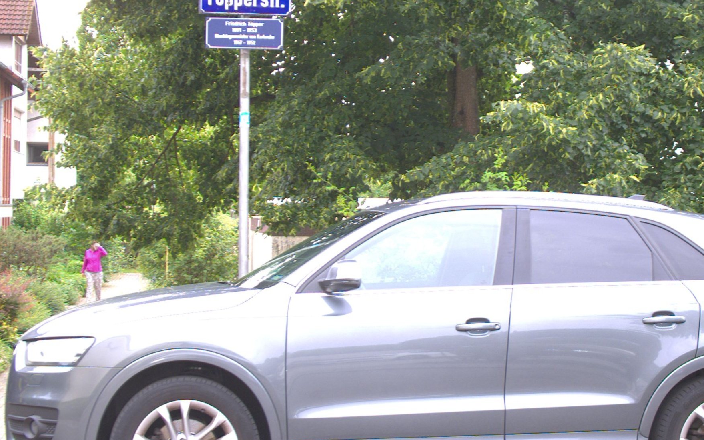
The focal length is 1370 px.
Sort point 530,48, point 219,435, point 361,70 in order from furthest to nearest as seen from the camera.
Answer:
1. point 361,70
2. point 530,48
3. point 219,435

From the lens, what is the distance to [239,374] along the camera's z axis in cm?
628

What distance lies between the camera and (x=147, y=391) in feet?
21.4

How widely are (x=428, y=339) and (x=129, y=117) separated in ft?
27.8

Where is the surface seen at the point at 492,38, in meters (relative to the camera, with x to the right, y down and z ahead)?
(1.06, -1.35, 10.27)

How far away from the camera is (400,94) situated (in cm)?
1239

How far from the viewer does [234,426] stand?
6191 mm

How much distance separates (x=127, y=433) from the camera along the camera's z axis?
20.7ft

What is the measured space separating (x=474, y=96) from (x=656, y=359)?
6654 mm

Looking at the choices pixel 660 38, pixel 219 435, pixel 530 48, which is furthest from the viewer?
pixel 660 38

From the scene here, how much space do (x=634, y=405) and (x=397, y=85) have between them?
4519mm

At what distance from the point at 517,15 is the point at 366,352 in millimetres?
3965

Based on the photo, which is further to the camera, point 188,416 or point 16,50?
point 16,50

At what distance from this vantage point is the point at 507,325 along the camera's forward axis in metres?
6.44

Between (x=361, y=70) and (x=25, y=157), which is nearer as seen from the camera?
(x=361, y=70)

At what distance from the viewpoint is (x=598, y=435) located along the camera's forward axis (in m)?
6.43

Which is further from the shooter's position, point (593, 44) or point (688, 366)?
point (593, 44)

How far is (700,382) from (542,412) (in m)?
0.77

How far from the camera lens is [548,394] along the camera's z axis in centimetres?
644

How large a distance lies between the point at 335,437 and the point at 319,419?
112mm

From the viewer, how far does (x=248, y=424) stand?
6325mm

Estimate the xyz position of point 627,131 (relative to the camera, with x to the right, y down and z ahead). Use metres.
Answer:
(2.05, -0.66, 10.20)

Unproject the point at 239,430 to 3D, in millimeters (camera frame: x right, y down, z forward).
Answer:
(-521, 964, 6332)
